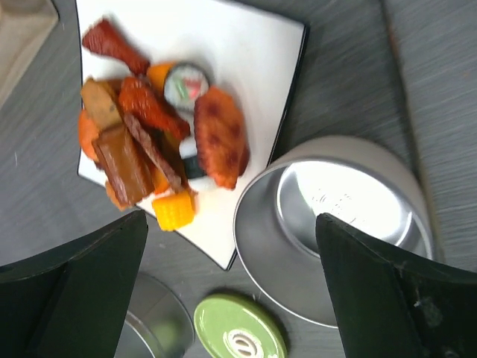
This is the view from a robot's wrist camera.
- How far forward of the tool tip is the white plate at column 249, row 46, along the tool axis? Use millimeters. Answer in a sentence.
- Along the tool axis, the white plate at column 249, row 46 sits beyond the tool tip by 116 mm.
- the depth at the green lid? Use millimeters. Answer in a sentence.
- Looking through the camera, the green lid is about 324 mm away.
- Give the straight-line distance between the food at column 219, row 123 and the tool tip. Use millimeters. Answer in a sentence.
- The food at column 219, row 123 is located 85 mm from the end effector's fingertips.
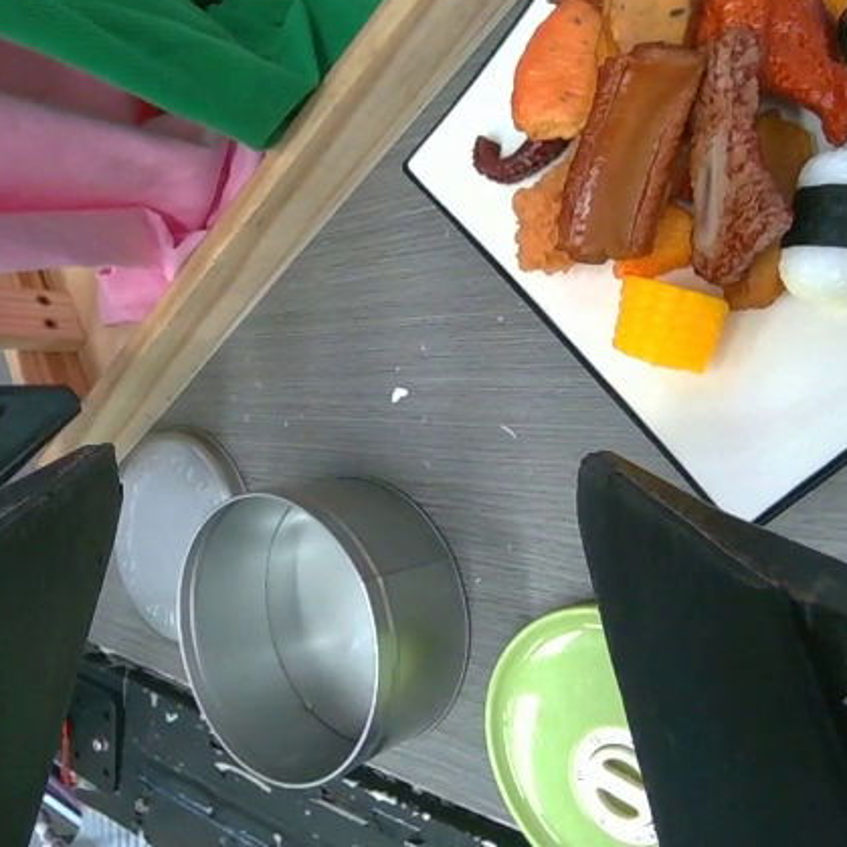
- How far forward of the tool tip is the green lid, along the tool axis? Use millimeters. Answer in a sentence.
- Along the tool axis, the green lid sits beyond the tool tip by 10 mm.
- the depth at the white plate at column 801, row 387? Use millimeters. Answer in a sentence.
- Looking through the camera, the white plate at column 801, row 387 is about 261 mm away.
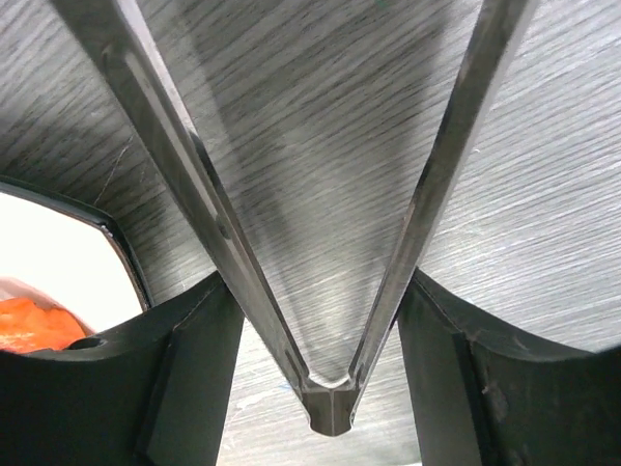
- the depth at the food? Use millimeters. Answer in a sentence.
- Looking through the camera, the food is about 139 mm away.
